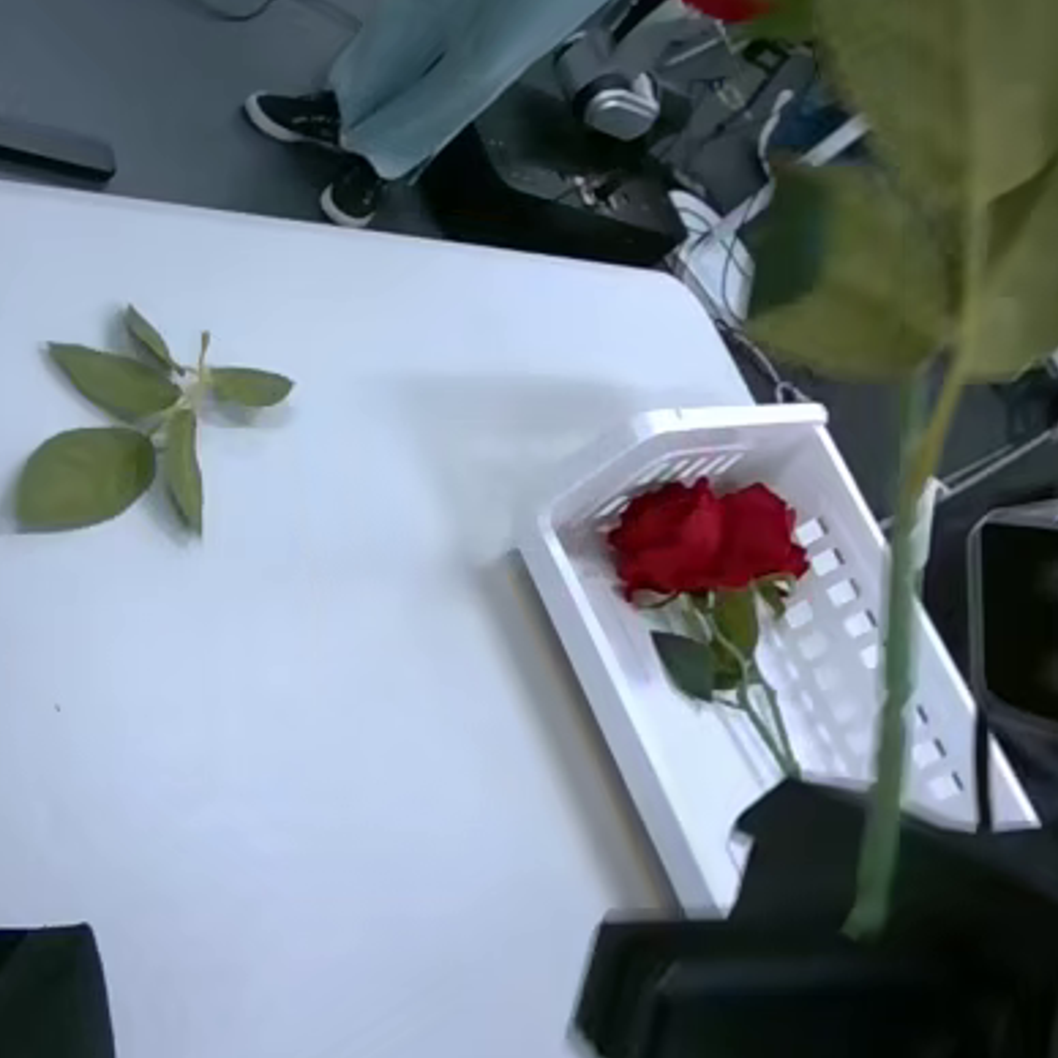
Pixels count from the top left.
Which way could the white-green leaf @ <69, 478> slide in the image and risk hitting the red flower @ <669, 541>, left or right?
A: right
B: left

A

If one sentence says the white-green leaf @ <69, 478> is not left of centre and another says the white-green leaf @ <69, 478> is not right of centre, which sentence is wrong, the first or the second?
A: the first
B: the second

A

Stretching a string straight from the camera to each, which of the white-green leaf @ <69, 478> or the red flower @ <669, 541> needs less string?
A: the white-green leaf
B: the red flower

A

